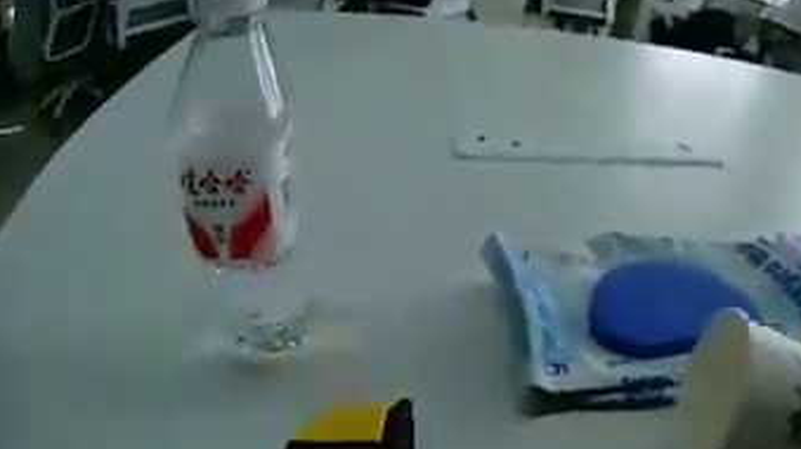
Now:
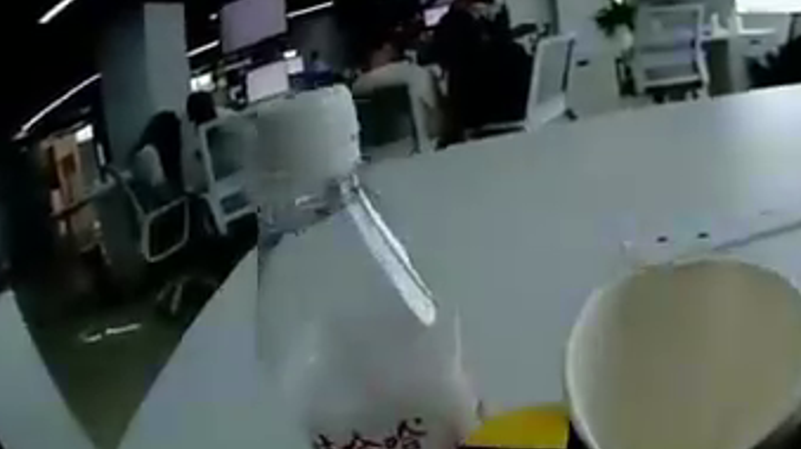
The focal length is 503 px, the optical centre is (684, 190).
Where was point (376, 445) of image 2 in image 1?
[220, 183]
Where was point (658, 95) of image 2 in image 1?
[559, 21]
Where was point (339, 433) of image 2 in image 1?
[200, 169]
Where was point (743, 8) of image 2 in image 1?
out of view
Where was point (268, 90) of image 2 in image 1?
out of view
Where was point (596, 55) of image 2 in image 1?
out of view
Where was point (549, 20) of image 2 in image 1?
out of view
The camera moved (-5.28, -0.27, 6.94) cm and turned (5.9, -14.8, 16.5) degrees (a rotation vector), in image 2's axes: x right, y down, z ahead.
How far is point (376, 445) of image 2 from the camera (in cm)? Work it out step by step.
Same point in image 1: (220, 183)
Lens distortion: too large to triangulate
Estimated depth ≈ 8.8 cm
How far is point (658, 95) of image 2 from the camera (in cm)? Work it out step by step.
Same point in image 1: (559, 21)
Lens distortion: too large to triangulate
Estimated depth ≈ 326.8 cm
